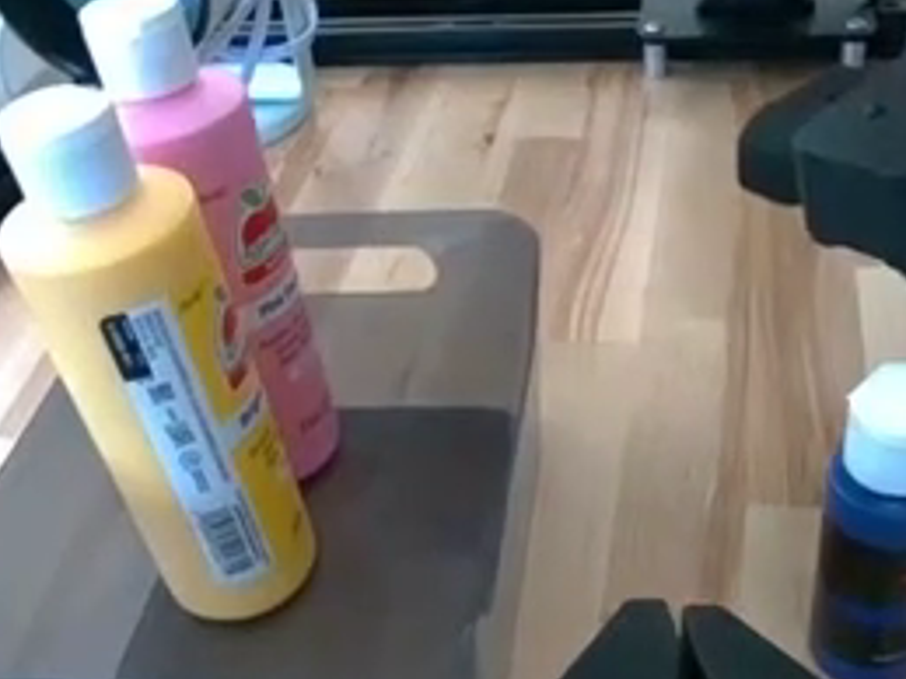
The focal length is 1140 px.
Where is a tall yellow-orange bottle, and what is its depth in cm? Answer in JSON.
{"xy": [99, 243], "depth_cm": 27.1}
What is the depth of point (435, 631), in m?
0.357
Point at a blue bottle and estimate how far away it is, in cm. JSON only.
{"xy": [893, 474], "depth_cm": 27.4}
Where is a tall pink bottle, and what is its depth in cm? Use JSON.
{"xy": [187, 106], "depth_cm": 31.7}
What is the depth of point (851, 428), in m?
0.278
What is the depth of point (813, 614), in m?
0.334
